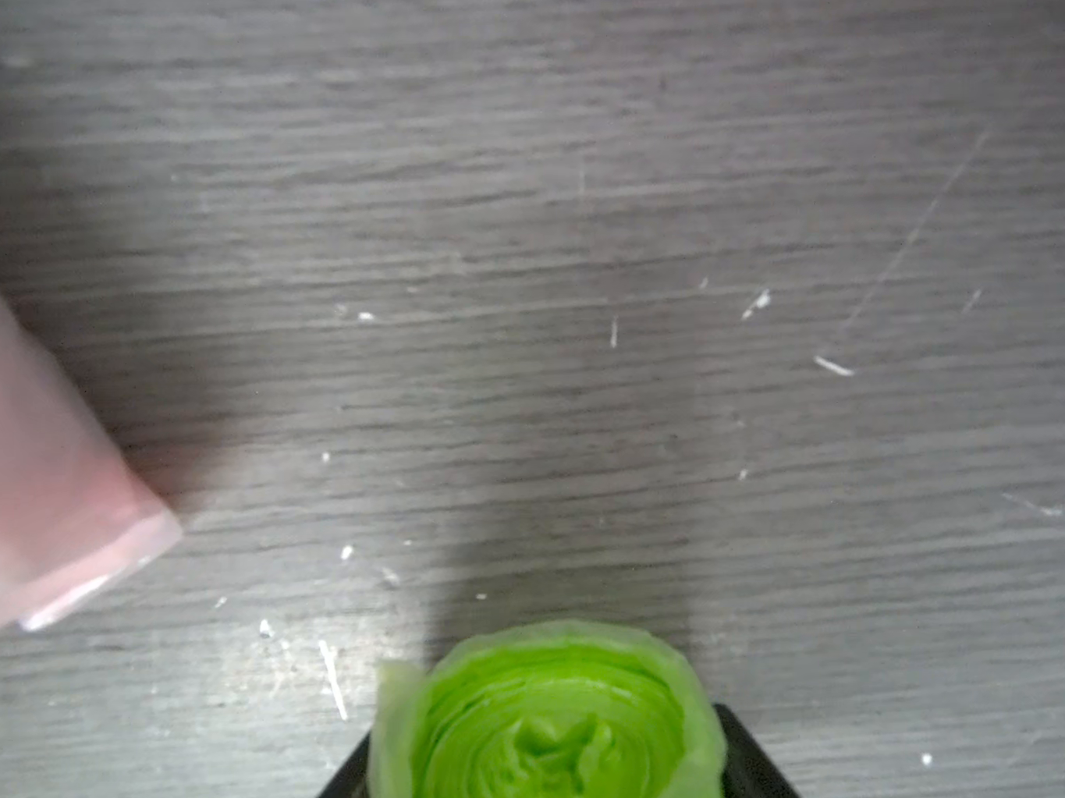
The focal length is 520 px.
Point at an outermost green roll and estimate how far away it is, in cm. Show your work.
Pixel: (550, 752)
Edge pixels: (369, 757), (724, 757)
Apparent span = 724 - 369 = 355 px
Actual span ≈ 5.3 cm
Distance from the camera = focal length · actual span / apparent span = 520 · 5.3 / 355 = 7.8 cm
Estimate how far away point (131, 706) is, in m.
0.10
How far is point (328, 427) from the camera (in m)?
0.09
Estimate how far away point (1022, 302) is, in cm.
9.2
